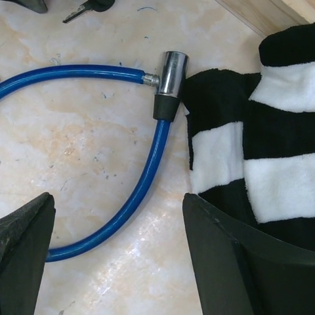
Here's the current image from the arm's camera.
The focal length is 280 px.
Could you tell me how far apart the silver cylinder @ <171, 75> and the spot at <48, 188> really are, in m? I get 0.157 metres.
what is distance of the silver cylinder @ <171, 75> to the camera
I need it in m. 0.253 metres.
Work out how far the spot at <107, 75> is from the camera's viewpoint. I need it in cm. 26.0 centimetres or so.
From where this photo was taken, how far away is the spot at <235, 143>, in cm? That's 26.6 centimetres.
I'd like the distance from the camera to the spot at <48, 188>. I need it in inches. 10.4 inches from the camera.
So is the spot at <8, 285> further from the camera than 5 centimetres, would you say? Yes
